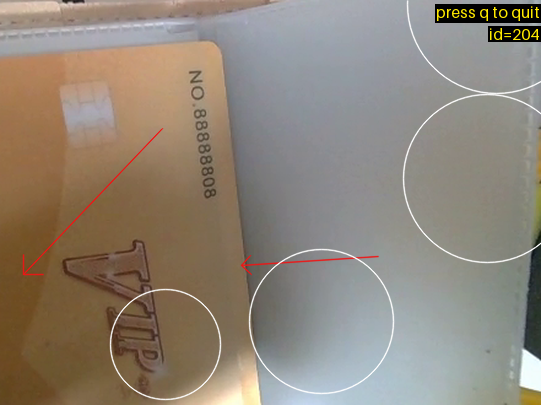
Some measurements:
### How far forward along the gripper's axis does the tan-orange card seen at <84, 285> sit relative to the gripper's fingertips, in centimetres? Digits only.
0.5

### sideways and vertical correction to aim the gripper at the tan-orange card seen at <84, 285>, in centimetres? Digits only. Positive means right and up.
[-2.5, 2.4]

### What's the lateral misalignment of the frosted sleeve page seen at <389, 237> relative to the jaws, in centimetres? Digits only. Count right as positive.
2.6

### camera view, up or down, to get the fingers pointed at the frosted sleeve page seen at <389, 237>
up

